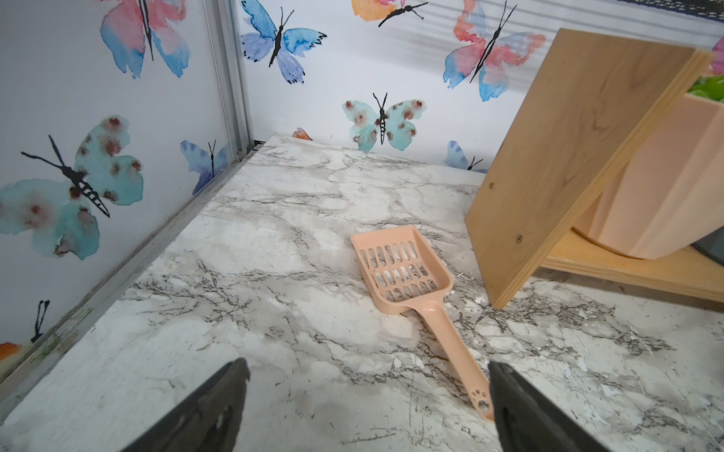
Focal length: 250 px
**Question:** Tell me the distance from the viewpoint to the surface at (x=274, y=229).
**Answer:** Roughly 30.8 cm from the viewpoint.

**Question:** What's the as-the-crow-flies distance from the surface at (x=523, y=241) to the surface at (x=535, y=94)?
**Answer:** Roughly 14.4 cm.

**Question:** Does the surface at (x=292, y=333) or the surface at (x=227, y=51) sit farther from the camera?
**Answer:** The surface at (x=227, y=51), by depth.

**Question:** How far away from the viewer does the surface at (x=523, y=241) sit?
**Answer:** 24.2 cm, roughly.

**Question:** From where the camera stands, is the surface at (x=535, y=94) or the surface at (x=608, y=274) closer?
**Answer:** It's the surface at (x=608, y=274).

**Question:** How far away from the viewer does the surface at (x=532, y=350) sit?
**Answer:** That's 24.1 cm.

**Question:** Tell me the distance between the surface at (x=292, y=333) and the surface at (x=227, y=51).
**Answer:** It's about 42.0 cm.

